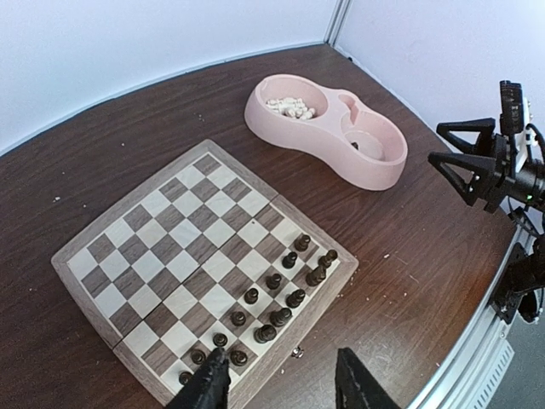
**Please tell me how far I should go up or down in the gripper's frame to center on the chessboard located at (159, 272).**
down by 10.2 cm

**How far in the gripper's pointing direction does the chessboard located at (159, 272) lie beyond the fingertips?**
18.7 cm

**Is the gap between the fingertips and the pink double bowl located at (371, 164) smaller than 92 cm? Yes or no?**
yes

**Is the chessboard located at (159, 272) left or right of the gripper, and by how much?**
left by 14.2 cm

